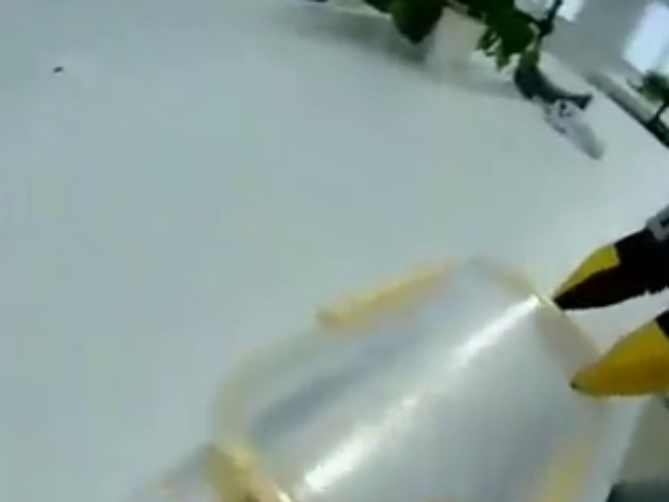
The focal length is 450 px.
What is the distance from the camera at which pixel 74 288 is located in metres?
0.212

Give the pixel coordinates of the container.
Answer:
(405,421)

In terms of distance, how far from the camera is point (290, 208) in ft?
1.026

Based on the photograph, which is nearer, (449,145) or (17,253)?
(17,253)

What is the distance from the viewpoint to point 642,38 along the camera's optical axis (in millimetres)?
3632

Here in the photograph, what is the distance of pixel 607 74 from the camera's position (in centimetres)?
303.6

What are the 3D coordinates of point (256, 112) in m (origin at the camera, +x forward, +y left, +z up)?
(0.398, 0.071, 0.130)

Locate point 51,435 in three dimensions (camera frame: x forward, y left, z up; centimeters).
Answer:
(15.5, 12.7, -7.8)

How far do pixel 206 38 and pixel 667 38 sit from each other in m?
5.251

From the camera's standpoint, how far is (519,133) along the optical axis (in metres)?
0.617

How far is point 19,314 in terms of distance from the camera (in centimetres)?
18.9

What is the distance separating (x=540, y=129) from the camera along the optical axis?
68.9 centimetres

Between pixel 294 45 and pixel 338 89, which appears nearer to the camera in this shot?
pixel 338 89

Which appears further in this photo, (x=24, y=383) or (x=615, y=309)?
(x=615, y=309)

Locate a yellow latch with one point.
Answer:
(384, 297)

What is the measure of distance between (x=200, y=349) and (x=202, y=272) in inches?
2.05

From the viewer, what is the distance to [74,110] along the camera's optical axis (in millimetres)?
325

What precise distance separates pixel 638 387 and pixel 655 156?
1.345 meters

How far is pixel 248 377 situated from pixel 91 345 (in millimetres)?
82
